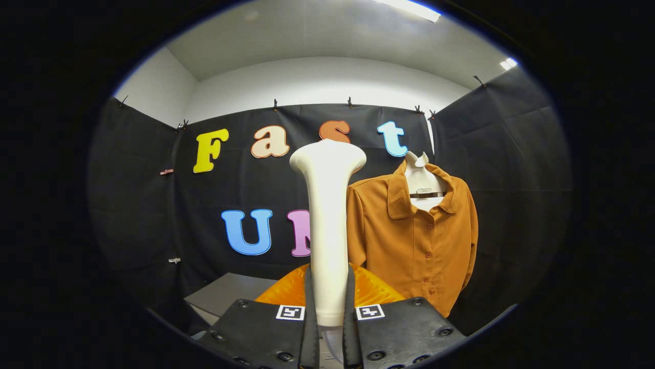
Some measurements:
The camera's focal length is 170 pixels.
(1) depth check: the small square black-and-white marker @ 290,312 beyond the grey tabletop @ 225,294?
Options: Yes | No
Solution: No
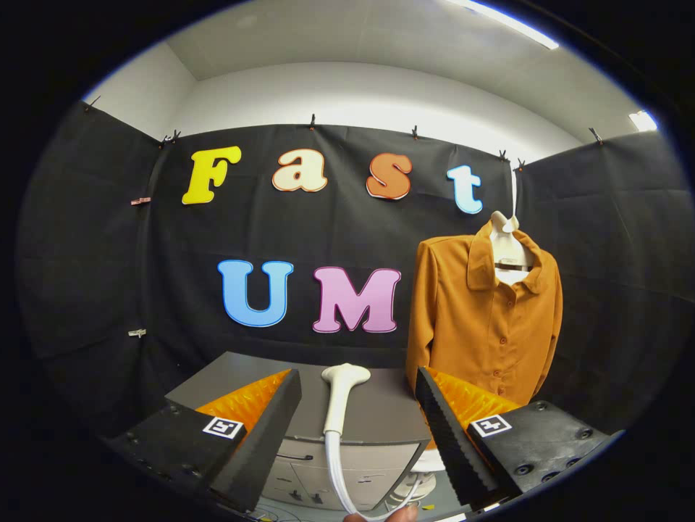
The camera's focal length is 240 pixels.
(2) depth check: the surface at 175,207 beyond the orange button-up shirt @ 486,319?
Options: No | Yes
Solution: Yes
